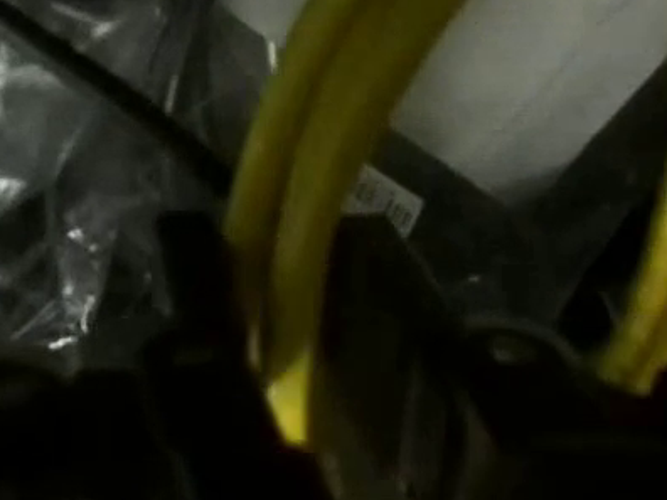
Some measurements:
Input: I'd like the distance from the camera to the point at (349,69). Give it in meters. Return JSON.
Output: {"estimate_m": 0.16}
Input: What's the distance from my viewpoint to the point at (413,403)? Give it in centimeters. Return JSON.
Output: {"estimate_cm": 15}
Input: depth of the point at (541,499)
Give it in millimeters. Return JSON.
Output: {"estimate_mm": 108}
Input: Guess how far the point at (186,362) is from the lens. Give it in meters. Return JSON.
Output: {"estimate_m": 0.12}
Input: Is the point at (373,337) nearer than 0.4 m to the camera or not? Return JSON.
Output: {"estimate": true}
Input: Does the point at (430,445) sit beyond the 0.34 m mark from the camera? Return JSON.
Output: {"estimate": false}
